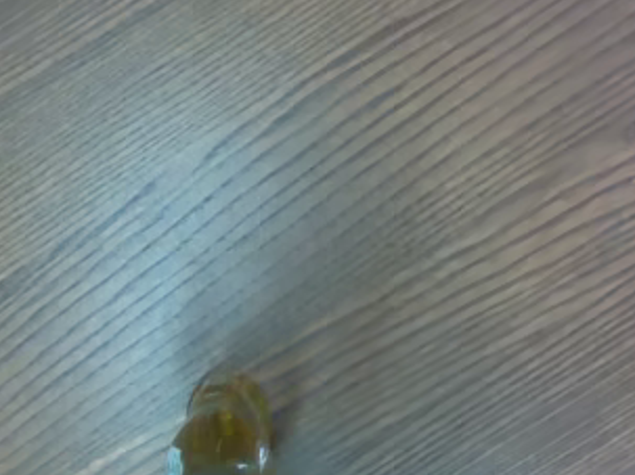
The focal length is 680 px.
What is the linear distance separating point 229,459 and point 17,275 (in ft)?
0.685

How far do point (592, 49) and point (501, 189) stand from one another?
0.297 ft

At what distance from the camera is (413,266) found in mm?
399

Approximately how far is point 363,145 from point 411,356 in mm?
122

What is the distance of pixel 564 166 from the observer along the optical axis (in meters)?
0.411

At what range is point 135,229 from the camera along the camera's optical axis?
38.3 centimetres

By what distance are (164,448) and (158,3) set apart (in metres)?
0.258

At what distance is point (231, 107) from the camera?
39.3 cm

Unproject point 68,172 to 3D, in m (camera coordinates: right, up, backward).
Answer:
(-0.145, 0.038, -0.381)

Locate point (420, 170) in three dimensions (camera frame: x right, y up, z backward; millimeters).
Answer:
(55, 37, -402)

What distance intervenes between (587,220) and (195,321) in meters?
0.224

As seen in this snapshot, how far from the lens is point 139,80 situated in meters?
0.388

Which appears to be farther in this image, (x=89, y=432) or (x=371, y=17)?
(x=371, y=17)

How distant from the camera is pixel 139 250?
1.255 feet

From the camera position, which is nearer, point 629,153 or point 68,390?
point 68,390

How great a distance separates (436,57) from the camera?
0.407m

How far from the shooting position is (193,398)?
0.380 meters

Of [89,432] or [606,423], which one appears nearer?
[89,432]

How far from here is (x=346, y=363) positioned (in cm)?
39.2

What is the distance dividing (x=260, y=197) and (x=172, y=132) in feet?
0.207

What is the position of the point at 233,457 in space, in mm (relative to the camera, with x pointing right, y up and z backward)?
(-30, -79, -237)
